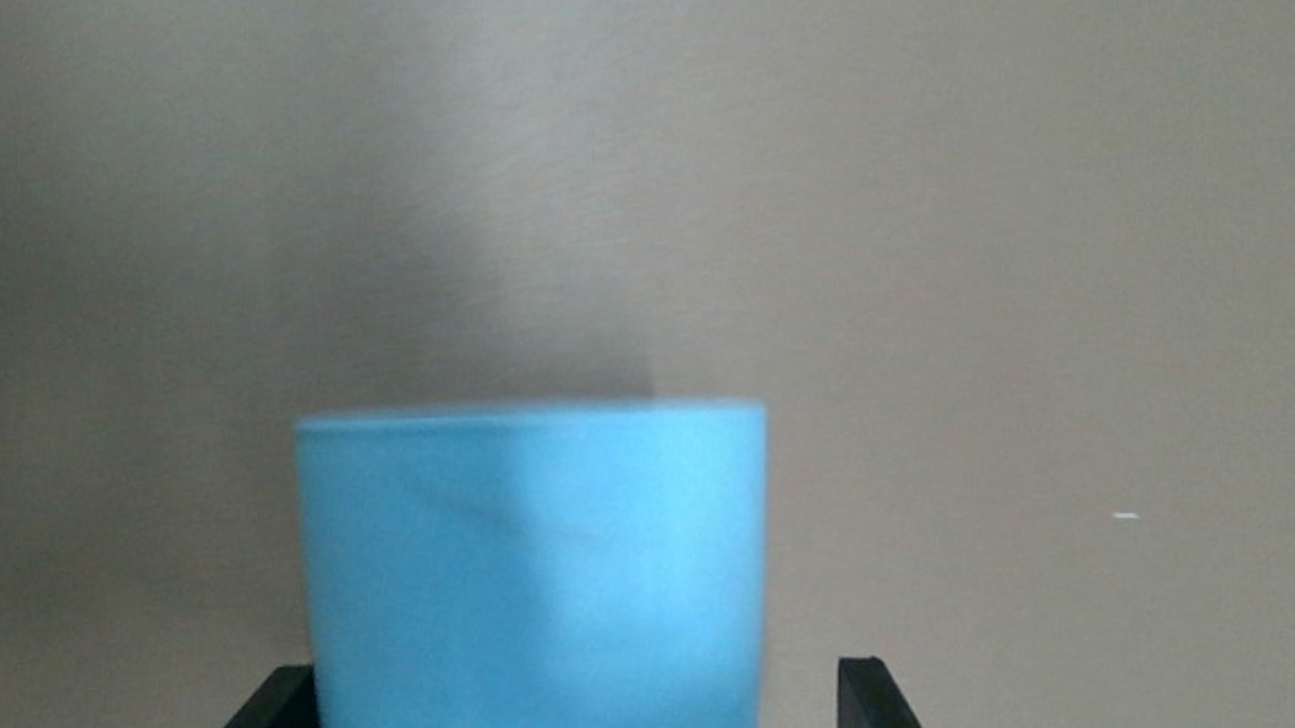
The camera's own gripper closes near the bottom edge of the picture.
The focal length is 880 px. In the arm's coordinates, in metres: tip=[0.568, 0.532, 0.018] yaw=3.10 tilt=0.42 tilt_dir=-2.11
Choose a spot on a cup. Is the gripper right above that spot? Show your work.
Cup: at (536, 634)
Where the gripper would land: (585, 708)
Offset right in the picture ≈ -0.014 m
Offset up in the picture ≈ 0.014 m
Picture right, in the arm's axes = (cos(yaw), sin(yaw)) = (cos(3.10), sin(3.10)) = (-0.999, 0.042)
Picture up, in the arm's axes = (-sin(yaw), cos(yaw)) = (-0.042, -0.999)
Move = offset right × picture right + offset up × picture up = -0.014 × (-0.999, 0.042) + 0.014 × (-0.042, -0.999) = (0.013, -0.015) m
New position = tip + move = (0.568, 0.532) + (0.013, -0.015) = (0.581, 0.517) m
Length of the move = √(0.013² + (-0.015)²) = 0.01985 m
Lined up (within 0.02 m)? 0.01985 < 0.02, so yes
